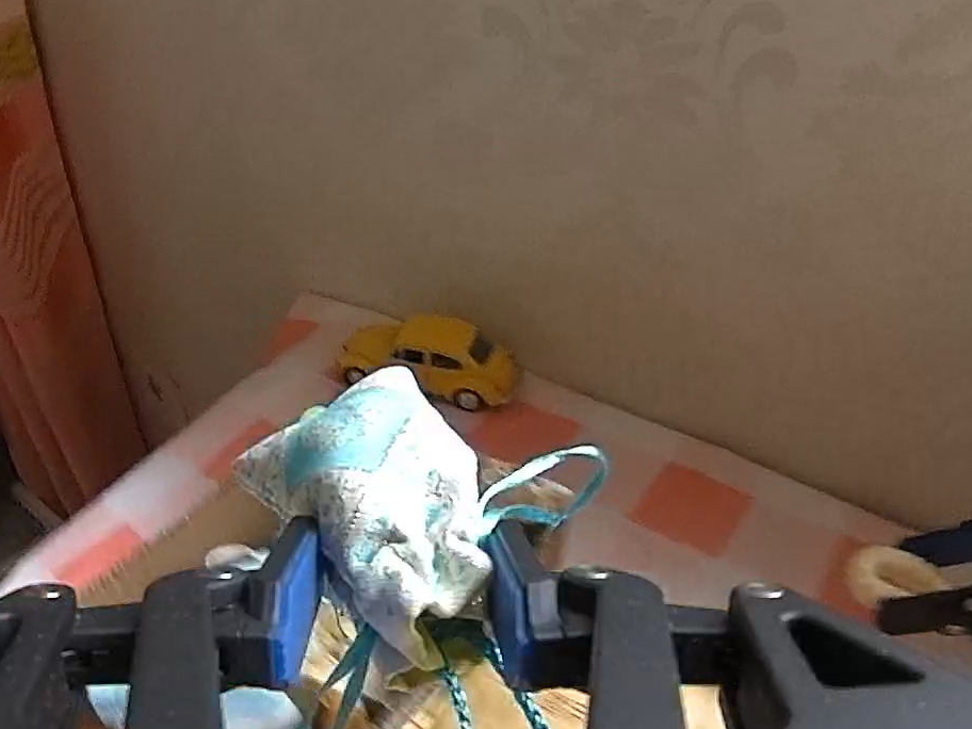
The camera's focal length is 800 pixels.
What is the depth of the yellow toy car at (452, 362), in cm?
52.0
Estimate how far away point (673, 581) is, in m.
0.37
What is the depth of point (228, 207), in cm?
63.7
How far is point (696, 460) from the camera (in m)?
0.44
